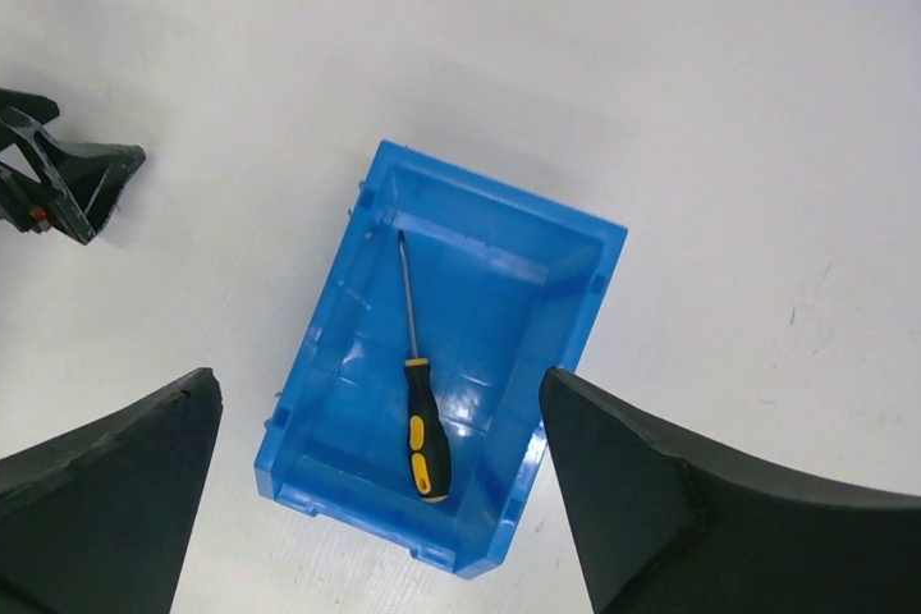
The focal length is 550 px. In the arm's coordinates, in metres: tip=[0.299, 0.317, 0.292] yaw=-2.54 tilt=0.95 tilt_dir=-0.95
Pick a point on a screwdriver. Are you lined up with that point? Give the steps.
Screwdriver: at (427, 441)
Going straight down, the gripper lands at: (399, 360)
Gap right in the image ~ 0.020 m
Gap up in the image ~ -0.057 m
Image right, in the arm's axes = (cos(yaw), sin(yaw)) = (cos(-2.54), sin(-2.54)) = (-0.824, -0.566)
Image up, in the arm's axes = (-sin(yaw), cos(yaw)) = (0.566, -0.824)
Move = gap right * image right + gap up * image up = 0.020 * (-0.824, -0.566) + (-0.057) * (0.566, -0.824) = (-0.049, 0.036) m
Goal = tip + move = (0.299, 0.317) + (-0.049, 0.036) = (0.250, 0.353) m
Distance to move = sqrt((-0.049)**2 + 0.036**2) = 0.061 m
Lined up (within 0.02 m)? 0.061 >= 0.02, so no
